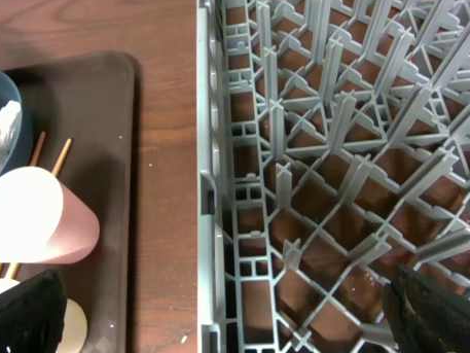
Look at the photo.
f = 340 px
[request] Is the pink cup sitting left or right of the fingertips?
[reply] Left
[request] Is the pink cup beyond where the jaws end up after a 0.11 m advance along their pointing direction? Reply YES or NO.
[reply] YES
